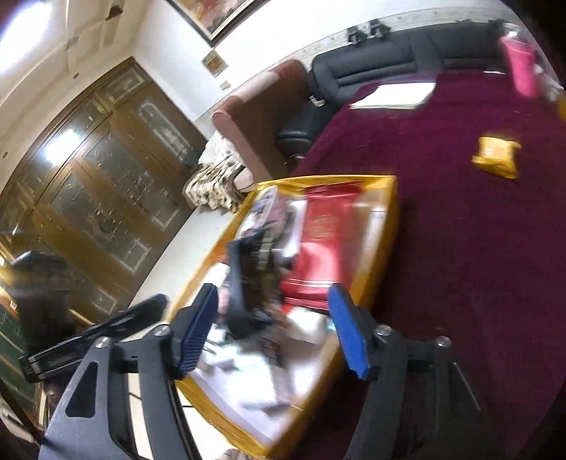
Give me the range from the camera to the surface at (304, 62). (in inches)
54.4 in.
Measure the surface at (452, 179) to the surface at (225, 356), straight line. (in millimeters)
338 mm.
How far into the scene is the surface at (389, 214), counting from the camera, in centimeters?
20.1 cm.
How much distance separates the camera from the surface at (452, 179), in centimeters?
20.0 cm.
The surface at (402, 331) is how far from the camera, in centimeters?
15.0 cm.
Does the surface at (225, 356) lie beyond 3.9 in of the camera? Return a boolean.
True
